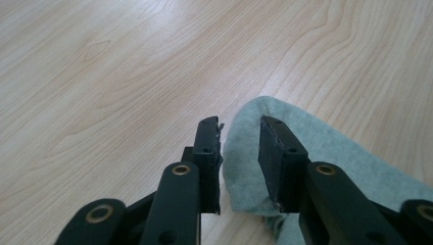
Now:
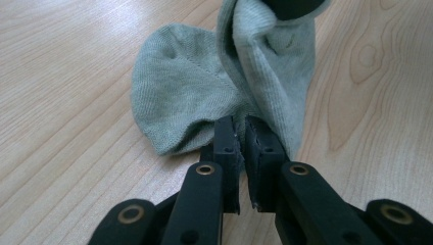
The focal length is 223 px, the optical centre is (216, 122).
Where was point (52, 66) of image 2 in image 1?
[182, 110]
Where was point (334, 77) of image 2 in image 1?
[426, 119]
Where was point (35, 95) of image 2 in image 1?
[176, 136]
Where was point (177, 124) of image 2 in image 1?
hidden
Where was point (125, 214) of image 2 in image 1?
on the gripper
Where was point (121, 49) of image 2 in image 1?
[233, 93]
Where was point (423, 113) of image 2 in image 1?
out of view
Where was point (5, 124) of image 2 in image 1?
[161, 160]
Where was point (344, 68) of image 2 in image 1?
out of view
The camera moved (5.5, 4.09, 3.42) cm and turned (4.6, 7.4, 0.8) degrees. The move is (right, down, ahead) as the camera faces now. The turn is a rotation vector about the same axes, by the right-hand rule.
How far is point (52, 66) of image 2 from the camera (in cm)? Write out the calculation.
In image 1: (182, 110)
Lens distortion: small
Without the rotation = (182, 110) rotated by (-4.6, -7.4, -0.8) degrees = (152, 129)
Parallax in x = 152 - 52 = 100 px
Pixels from centre = 152 - 216 = -64 px
Depth = (focal length · move right - pixels from centre · move ahead) / parallax = (223 · 5.5 - (-64) · 3.42) / 100 = (1226.5 - (-218.88)) / 100 = 1445.38 / 100 = 14.5 cm
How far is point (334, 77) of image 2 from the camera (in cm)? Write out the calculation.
In image 1: (426, 119)
Lens distortion: small
Without the rotation = (426, 119) rotated by (-4.6, -7.4, -0.8) degrees = (378, 134)
Parallax in y = 134 - 77 = 57 px
Pixels from centre = 134 - 122 = 12 px
Depth = (focal length · move down - pixels from centre · move ahead) / parallax = (223 · 4.09 - 12 · 3.42) / 57 = (912.07 - 41.04) / 57 = 871.03 / 57 = 15.3 cm
